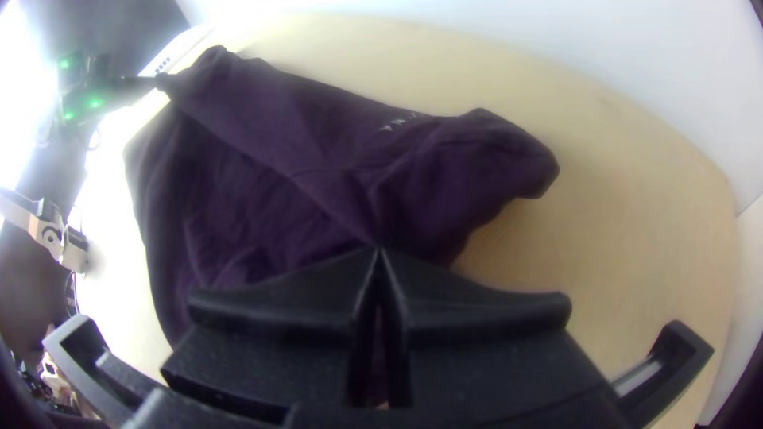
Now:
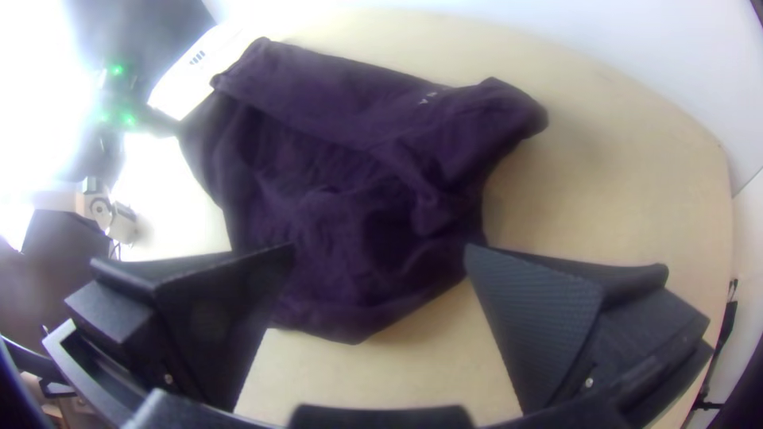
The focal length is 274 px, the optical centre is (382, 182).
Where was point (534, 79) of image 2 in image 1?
[527, 106]
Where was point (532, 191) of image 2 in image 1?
[517, 264]
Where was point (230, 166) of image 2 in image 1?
[161, 208]
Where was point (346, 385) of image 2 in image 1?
out of view
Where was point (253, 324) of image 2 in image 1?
on the gripper
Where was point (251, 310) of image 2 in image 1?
on the gripper
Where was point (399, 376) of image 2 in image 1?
out of view
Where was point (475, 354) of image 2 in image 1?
out of view
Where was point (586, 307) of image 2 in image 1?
on the gripper
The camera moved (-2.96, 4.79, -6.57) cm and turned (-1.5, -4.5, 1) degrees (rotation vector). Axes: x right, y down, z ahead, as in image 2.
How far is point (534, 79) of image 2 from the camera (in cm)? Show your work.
Same point in image 1: (527, 106)
Lens distortion: too large to triangulate
Estimated depth ≈ 31.0 cm
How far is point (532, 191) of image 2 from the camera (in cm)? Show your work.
Same point in image 1: (517, 264)
Lens distortion: too large to triangulate
Estimated depth ≈ 24.5 cm
